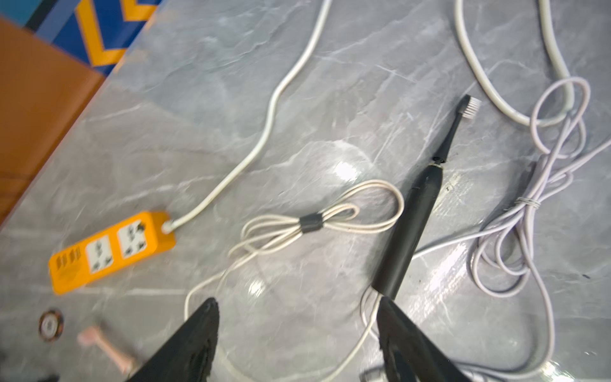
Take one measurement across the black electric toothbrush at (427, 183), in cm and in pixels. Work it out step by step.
Physical size ≈ 22.0 cm
Opposite edges: (380, 292), (467, 95)
Apparent size = √((467 − 380)² + (292 − 95)²) = 215 px
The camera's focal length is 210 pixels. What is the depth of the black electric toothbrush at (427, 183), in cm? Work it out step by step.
Depth = focal length × physical size ÷ apparent size = 210 × 22.0 ÷ 215 = 21.5 cm
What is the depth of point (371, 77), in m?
0.260
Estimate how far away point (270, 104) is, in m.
0.272
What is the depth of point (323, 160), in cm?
26.1
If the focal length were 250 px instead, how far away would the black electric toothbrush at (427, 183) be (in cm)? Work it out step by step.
Depth = focal length × physical size ÷ apparent size = 250 × 22.0 ÷ 215 = 25.6 cm
